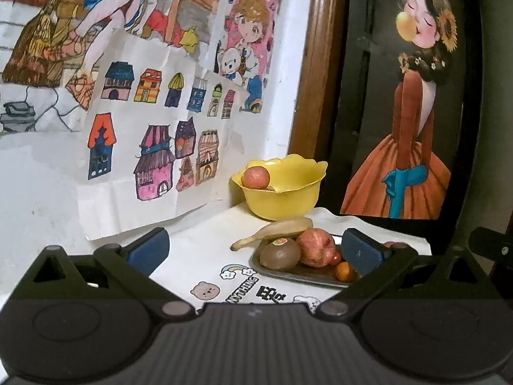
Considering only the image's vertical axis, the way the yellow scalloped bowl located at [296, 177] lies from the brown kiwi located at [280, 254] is up.
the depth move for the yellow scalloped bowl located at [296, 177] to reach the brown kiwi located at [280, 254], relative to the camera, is closer
